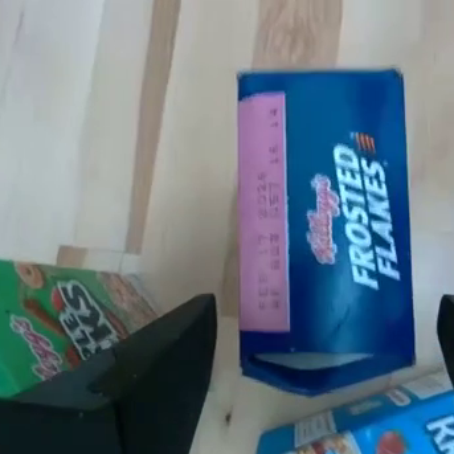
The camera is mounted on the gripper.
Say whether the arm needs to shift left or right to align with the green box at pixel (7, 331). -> Left.
